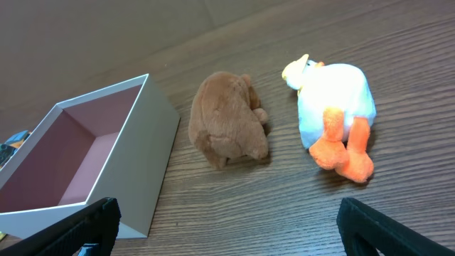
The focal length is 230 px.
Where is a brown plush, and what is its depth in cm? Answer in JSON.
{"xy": [229, 128], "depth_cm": 23.2}
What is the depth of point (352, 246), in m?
0.08
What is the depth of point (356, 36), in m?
0.36
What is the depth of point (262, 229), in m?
0.22
